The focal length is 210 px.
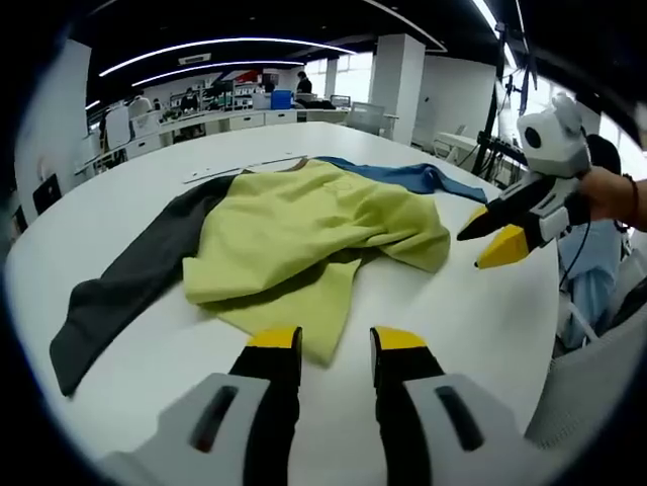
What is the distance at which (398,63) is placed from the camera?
2934 millimetres

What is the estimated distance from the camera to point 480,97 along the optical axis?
9.326 feet

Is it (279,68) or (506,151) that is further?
(279,68)

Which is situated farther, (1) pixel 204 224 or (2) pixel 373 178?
(2) pixel 373 178

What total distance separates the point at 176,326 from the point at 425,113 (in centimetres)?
540.9

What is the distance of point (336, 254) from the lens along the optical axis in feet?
0.66

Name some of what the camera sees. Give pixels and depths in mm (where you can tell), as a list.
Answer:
- garment (303, 233): 198 mm
- bench (92, 224)
- dark sleeve (120, 293)

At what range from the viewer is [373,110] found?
243.9 centimetres

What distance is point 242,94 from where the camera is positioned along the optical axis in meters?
4.18

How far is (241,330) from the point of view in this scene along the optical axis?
0.431 ft

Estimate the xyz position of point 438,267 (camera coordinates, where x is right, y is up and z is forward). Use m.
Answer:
(0.108, -0.029, 0.199)

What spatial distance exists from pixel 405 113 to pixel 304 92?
2194mm

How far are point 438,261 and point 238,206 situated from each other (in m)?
0.24

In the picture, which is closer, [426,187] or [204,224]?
[204,224]

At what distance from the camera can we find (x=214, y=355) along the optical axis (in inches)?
4.43

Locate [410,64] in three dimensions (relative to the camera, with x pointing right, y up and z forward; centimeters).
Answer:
(154.7, 344.4, 295.8)

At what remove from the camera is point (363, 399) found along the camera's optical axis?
0.10 metres

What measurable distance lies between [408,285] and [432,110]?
17.076 feet
